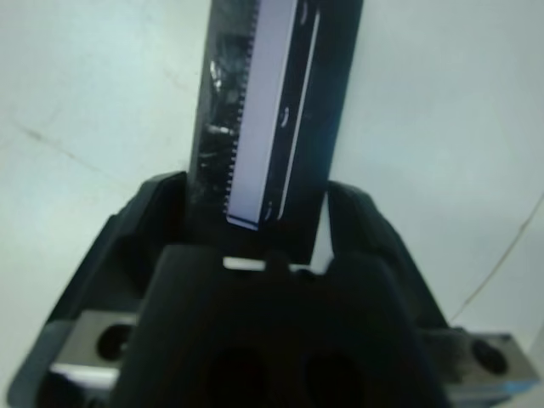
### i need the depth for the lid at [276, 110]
Estimated at 9.0 cm.

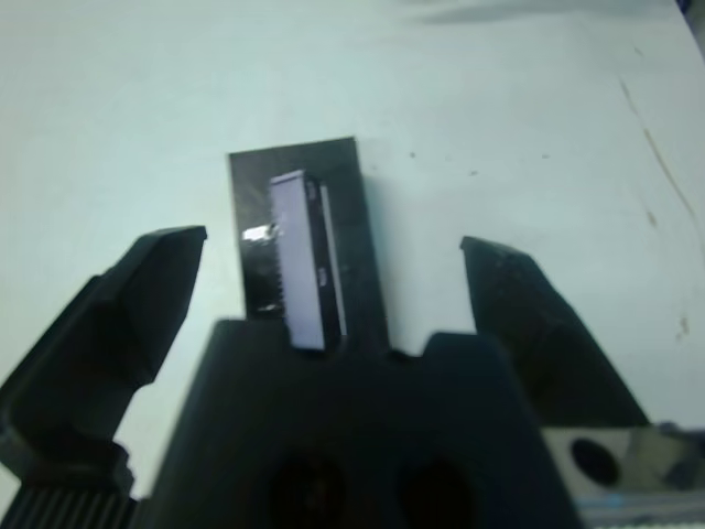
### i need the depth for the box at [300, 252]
Estimated at 13.5 cm.

